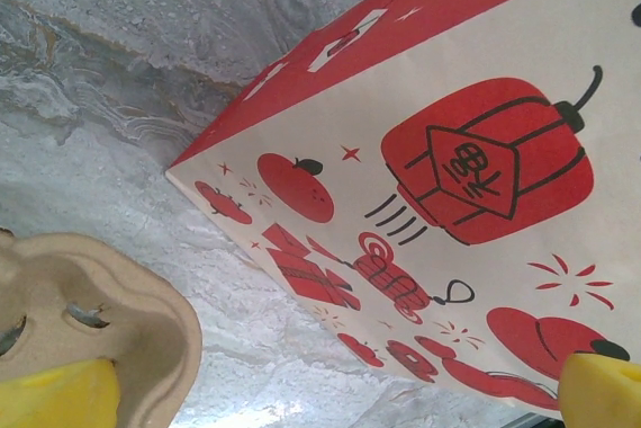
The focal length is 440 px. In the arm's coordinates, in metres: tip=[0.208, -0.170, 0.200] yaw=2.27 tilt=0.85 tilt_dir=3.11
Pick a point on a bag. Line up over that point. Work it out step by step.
Bag: pixel (470, 148)
Where the gripper would land: (148, 325)
Gap right in the picture ≈ 0.035 m
Gap up in the picture ≈ 0.054 m
Picture right, in the arm's axes = (cos(yaw), sin(yaw)) = (cos(2.27), sin(2.27)) = (-0.644, 0.765)
Picture up, in the arm's axes = (-sin(yaw), cos(yaw)) = (-0.765, -0.644)
Move = gap right * picture right + gap up * picture up = 0.035 * (-0.644, 0.765) + 0.054 * (-0.765, -0.644) = (-0.064, -0.008) m
Goal = tip + move = (0.208, -0.170) + (-0.064, -0.008) = (0.144, -0.178) m
Length of the move = sqrt((-0.064)^2 + (-0.008)^2) = 0.064 m
Already lined up (within 0.02 m)? 0.064 >= 0.02, so no
